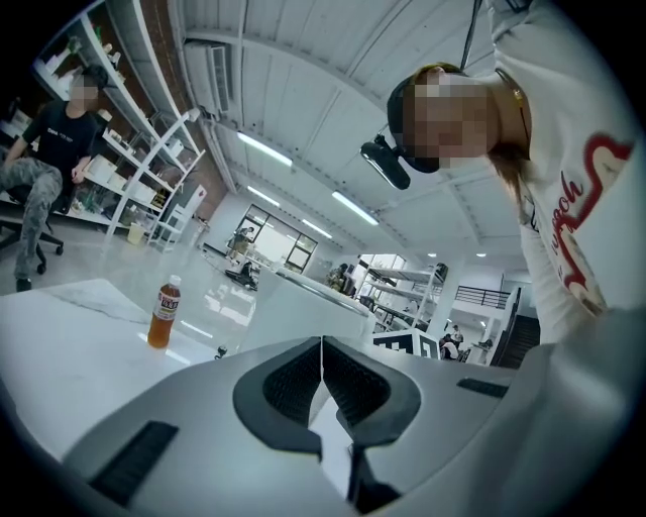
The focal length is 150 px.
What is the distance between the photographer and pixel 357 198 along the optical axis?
3.36 metres

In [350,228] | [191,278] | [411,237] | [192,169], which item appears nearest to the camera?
[191,278]

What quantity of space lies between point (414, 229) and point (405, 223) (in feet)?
0.95

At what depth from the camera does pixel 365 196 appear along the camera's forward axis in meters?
3.16

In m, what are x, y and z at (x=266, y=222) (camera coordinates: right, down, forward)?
(-2.000, -1.310, 5.337)

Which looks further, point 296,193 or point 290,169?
point 296,193

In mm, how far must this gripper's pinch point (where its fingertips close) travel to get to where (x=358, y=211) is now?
3310

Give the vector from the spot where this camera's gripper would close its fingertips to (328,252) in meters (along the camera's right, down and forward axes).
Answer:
(0.262, -0.264, 5.817)

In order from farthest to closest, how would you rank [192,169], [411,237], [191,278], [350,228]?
1. [350,228]
2. [411,237]
3. [192,169]
4. [191,278]

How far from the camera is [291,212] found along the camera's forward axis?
209.85 inches

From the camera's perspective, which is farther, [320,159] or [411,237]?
[411,237]

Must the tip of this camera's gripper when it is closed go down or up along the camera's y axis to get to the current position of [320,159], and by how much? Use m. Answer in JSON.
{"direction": "up", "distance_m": 1.995}

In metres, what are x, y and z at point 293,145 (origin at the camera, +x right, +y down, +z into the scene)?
(-0.559, -2.223, 2.590)

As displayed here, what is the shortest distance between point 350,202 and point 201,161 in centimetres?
402.5

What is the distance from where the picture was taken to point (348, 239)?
5.47m

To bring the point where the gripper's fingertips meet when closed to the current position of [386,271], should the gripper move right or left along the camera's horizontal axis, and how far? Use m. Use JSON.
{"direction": "right", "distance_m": 1.652}

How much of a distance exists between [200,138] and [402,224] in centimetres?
529.3

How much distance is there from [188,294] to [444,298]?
4.12 metres

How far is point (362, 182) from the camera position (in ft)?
9.14

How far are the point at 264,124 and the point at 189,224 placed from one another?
3451 millimetres

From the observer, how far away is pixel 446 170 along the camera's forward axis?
1594 millimetres

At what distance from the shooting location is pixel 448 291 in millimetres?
2430

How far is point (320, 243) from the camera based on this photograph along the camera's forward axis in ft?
19.14

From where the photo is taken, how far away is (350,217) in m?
4.36

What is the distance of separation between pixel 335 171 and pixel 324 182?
1.181 ft

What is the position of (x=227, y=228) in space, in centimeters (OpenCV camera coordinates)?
(-350.0, -110.6, 511.9)

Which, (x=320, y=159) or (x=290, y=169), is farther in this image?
(x=290, y=169)
